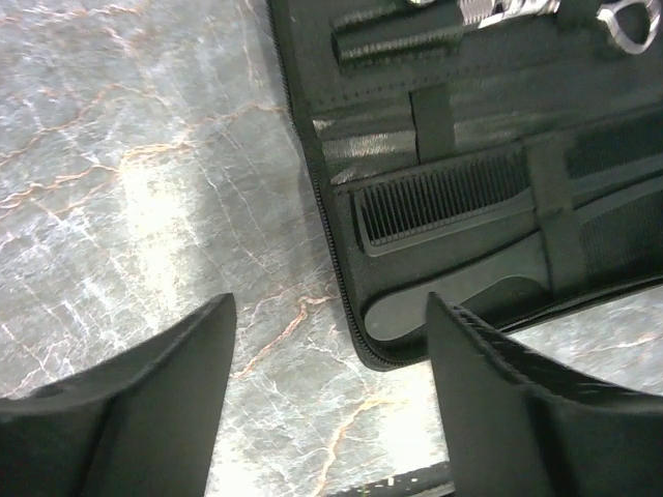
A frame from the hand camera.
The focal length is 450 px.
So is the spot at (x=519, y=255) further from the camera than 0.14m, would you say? Yep.
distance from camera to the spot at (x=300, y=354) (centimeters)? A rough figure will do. 22
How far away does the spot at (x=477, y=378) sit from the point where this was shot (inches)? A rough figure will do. 4
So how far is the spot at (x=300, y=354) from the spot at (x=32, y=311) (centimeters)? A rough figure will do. 12
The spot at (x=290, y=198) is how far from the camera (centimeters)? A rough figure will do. 20
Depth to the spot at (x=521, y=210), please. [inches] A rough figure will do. 8
